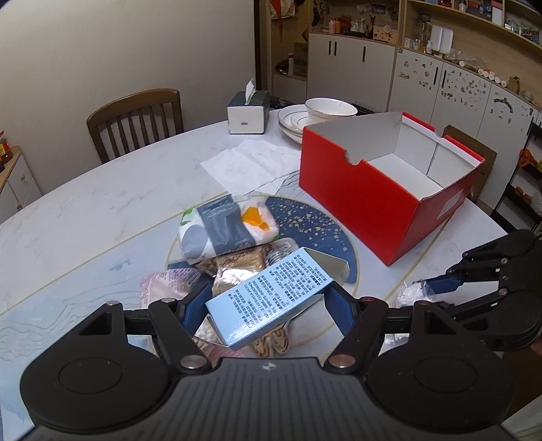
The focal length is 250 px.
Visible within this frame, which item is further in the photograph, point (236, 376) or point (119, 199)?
point (119, 199)

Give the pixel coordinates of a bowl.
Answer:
(325, 112)

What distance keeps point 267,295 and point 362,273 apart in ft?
0.671

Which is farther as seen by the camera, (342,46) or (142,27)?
(342,46)

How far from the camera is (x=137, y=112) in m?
0.988

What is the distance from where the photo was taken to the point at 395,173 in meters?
0.463

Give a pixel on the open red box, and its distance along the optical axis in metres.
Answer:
(366, 200), 0.301 metres

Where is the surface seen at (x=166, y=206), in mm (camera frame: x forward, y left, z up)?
(395, 168, 33)

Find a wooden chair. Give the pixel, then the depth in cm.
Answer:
(138, 103), 94.0 cm

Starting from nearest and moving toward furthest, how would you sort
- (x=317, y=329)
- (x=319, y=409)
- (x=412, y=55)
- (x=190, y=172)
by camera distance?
(x=319, y=409) → (x=317, y=329) → (x=190, y=172) → (x=412, y=55)

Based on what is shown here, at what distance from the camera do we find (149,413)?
0.125 ft

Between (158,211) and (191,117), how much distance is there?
100.0 centimetres

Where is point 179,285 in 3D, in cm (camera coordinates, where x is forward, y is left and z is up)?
(23.7, 8.8, -5.9)

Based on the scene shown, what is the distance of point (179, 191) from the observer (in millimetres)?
422

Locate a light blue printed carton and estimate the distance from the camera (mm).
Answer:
[271, 288], 136 mm

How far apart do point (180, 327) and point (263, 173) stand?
39.4 cm

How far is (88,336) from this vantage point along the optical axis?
6.0 centimetres

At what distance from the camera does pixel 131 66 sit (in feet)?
2.779

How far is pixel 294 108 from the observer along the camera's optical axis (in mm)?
578

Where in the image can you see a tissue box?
(247, 114)

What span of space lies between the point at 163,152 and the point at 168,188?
0.502 feet

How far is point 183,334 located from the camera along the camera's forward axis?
74 millimetres
